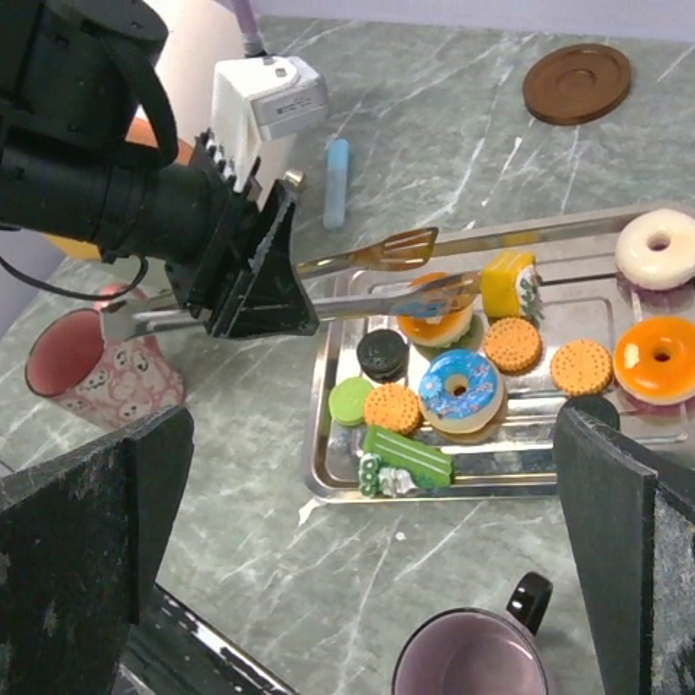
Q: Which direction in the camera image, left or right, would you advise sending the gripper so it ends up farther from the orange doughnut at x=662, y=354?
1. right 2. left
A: 2. left
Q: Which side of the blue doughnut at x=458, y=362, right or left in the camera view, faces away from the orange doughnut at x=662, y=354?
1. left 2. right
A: 1. left
